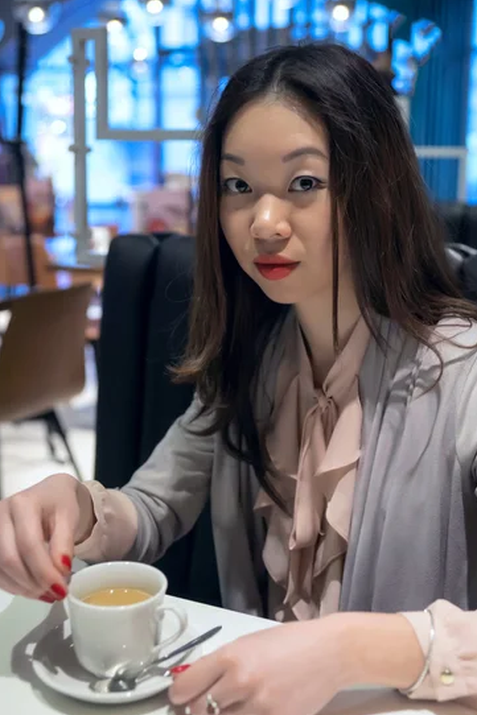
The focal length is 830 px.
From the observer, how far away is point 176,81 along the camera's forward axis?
9.52m

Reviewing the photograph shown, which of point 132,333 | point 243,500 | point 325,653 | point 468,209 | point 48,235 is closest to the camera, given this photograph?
point 325,653

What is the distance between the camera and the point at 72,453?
332 cm

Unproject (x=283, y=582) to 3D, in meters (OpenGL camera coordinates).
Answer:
(0.06, -0.30, -1.10)

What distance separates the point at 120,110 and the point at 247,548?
931 cm

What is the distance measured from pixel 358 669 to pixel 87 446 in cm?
320

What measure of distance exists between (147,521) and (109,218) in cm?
942

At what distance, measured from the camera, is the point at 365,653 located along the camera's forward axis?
0.67 meters

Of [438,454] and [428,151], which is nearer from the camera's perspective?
[438,454]

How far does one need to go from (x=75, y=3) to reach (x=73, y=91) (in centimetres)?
804

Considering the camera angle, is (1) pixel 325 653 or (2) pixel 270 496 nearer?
(1) pixel 325 653

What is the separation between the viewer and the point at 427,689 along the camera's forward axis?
2.19 feet

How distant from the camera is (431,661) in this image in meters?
0.67

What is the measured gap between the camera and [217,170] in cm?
98

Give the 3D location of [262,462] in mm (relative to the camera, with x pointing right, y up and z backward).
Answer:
(31, -138, -1085)

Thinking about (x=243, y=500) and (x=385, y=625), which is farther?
(x=243, y=500)

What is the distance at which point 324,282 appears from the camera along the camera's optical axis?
96cm

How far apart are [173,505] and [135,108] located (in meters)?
9.18

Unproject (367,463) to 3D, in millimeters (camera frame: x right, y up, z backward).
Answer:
(155, -127, -989)

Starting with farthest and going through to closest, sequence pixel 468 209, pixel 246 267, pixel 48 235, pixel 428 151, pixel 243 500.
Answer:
pixel 48 235 → pixel 428 151 → pixel 468 209 → pixel 243 500 → pixel 246 267

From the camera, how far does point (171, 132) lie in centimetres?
198

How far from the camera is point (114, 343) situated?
139 centimetres

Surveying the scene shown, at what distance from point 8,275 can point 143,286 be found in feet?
15.3
